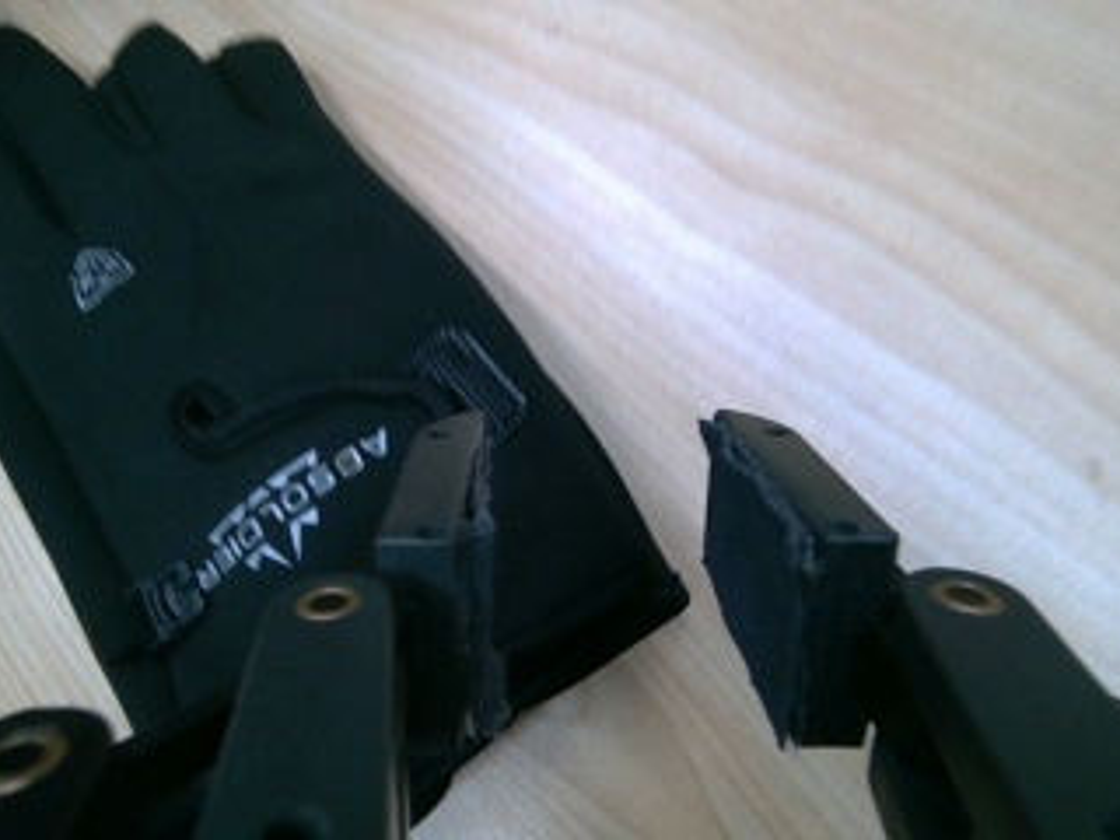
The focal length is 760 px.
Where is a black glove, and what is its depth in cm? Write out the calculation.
Location: (218, 320)
Opposite edges: (29, 502), (453, 256)
Span in pixels = √((453 − 29)² + (502 − 256)²) = 490 px
Physical span ≈ 10.7 cm
Distance from the camera = focal length × physical span / span in pixels = 760 × 10.7 / 490 = 16.6 cm
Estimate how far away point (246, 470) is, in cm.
14.7
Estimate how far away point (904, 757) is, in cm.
6.5
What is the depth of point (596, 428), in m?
0.165
